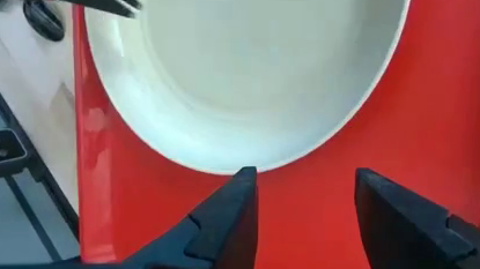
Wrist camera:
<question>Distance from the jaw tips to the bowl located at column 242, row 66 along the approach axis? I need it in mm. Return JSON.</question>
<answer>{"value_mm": 176}</answer>
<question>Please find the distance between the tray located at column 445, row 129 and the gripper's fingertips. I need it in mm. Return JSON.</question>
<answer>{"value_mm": 142}</answer>
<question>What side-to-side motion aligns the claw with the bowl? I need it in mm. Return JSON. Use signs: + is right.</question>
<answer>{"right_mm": -36}</answer>
